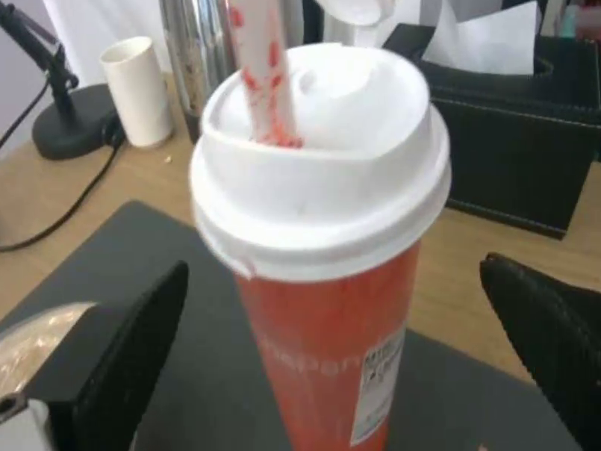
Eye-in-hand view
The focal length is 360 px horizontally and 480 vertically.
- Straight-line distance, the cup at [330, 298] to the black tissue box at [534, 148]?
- about 27.9 cm
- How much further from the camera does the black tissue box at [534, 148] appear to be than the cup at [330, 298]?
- about 19.4 cm
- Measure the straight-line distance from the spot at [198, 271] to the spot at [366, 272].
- about 28.4 cm
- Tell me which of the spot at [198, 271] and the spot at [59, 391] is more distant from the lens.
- the spot at [198, 271]
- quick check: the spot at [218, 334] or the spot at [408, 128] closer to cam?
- the spot at [408, 128]
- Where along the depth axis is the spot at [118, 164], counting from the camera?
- about 50.8 cm
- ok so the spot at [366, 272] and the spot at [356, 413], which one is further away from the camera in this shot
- the spot at [356, 413]
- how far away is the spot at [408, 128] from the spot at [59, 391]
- about 9.7 cm
